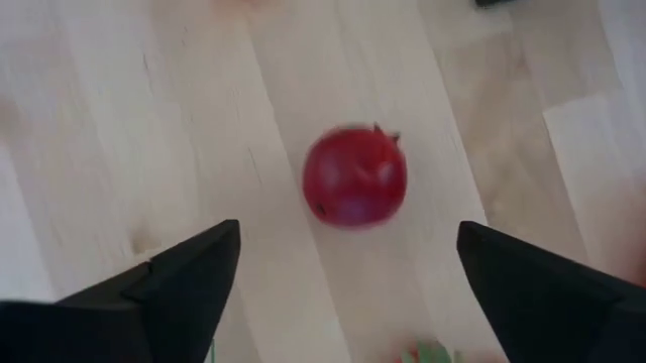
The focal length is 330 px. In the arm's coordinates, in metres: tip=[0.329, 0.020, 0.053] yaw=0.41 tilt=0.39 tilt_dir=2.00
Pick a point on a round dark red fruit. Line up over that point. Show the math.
Round dark red fruit: at (355, 175)
Where the gripper would land: (346, 225)
Error right in the picture ~ 0.004 m
Error up in the picture ~ 0.021 m
Picture right, in the arm's axes = (cos(yaw), sin(yaw)) = (cos(0.41), sin(0.41)) = (0.917, 0.399)
Picture up, in the arm's axes = (-sin(yaw), cos(yaw)) = (-0.399, 0.917)
Move = error right * picture right + error up * picture up = 0.004 * (0.917, 0.399) + 0.021 * (-0.399, 0.917) = (-0.005, 0.021) m
New position = tip + move = (0.329, 0.020) + (-0.005, 0.021) = (0.324, 0.041) m
Length of the move = sqrt((-0.005)**2 + 0.021**2) = 0.022 m
Lined up to begin with (within 0.02 m)? 0.022 >= 0.02, so no
